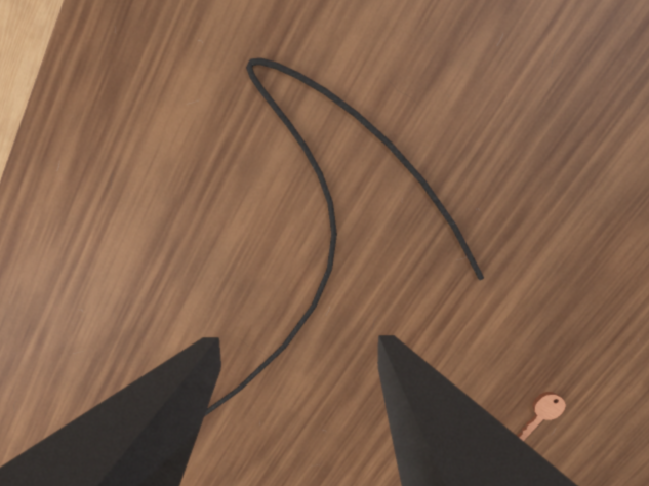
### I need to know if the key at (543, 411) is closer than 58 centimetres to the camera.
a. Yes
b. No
a

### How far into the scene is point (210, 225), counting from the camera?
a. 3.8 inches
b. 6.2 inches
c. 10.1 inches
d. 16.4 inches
c

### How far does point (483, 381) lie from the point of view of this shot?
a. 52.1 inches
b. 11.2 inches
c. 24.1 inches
b

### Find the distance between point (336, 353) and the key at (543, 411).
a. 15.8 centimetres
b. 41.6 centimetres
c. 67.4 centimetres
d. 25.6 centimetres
a

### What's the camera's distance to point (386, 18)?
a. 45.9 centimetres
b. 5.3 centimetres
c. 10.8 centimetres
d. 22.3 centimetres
d

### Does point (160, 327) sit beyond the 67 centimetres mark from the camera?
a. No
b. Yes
a

